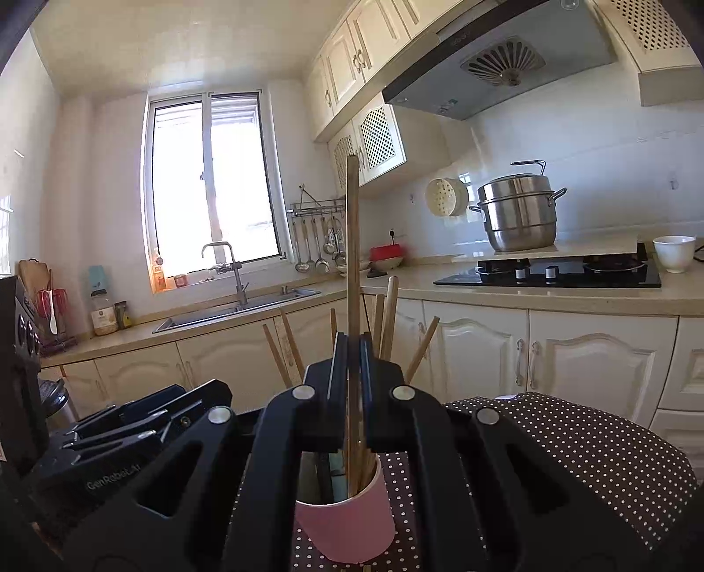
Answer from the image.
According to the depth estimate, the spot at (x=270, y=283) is 164.2 cm from the camera.
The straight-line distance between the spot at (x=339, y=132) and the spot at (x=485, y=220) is 123.7 cm.
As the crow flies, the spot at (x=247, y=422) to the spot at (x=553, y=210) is 97.0 cm.
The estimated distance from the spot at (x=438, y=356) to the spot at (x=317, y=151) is 156.6 cm.
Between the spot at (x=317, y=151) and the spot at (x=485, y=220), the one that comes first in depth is the spot at (x=485, y=220).
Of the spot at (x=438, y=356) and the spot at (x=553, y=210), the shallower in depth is the spot at (x=553, y=210).
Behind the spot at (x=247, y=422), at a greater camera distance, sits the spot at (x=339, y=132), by 159.0 cm.
